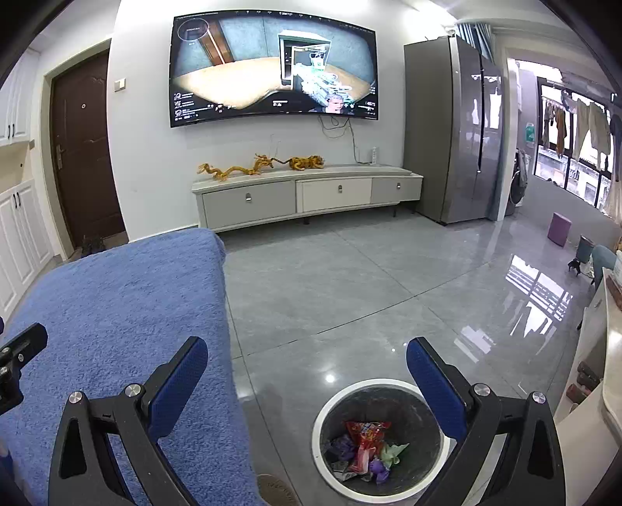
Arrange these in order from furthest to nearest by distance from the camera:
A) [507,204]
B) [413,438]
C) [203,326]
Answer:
[507,204]
[413,438]
[203,326]

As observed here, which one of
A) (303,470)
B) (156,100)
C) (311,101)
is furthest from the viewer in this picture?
(311,101)

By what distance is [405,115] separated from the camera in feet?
5.802

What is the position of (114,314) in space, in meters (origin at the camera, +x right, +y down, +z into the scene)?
(-0.298, 0.067, 0.277)

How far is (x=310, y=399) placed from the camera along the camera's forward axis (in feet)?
2.122

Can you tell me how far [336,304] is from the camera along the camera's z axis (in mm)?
1024

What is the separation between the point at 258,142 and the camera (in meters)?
1.474

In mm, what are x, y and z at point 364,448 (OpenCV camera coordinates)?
(126, 387, 408)

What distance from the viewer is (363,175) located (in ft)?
5.361

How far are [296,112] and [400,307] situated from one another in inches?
55.30

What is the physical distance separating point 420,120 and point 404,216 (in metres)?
0.927

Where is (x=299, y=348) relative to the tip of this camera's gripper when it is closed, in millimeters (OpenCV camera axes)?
(-28, 239, 693)

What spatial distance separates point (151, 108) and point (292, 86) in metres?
0.964

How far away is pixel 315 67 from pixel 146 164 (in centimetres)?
135.2

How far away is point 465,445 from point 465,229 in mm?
2344

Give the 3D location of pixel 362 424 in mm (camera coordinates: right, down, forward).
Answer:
(122, 336, 439)

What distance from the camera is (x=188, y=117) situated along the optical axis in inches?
44.65

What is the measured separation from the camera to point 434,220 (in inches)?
76.45

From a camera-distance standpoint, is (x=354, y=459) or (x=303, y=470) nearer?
(x=354, y=459)

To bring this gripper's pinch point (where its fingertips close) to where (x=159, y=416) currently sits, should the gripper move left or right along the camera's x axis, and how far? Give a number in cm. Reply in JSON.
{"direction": "left", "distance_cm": 5.3}

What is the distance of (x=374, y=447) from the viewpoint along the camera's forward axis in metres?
0.404

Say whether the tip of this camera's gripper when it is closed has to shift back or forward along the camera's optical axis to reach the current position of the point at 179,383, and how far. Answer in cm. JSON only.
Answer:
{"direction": "back", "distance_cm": 5.0}

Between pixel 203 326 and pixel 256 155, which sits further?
pixel 256 155

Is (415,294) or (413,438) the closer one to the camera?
(413,438)

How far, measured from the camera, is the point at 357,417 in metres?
0.444

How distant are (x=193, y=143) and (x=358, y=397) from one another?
164.9 cm

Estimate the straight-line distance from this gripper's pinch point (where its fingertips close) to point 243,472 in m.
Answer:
0.133
